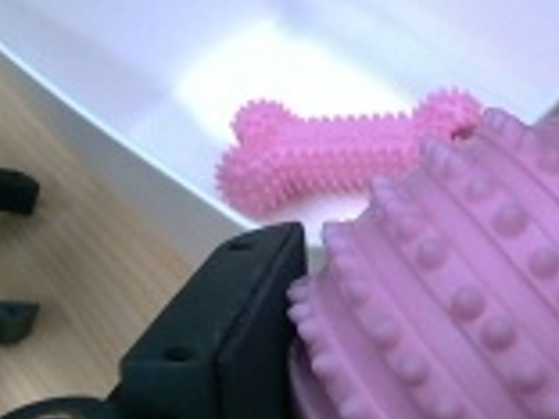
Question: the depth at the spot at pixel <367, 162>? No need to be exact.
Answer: It's 33 centimetres away.

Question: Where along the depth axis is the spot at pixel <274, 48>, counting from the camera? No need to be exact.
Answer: The depth is 43 centimetres.

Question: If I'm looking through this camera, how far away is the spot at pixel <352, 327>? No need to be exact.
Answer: The depth is 8 centimetres.

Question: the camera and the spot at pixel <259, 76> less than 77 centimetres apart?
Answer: Yes

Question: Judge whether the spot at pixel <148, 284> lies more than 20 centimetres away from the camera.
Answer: Yes

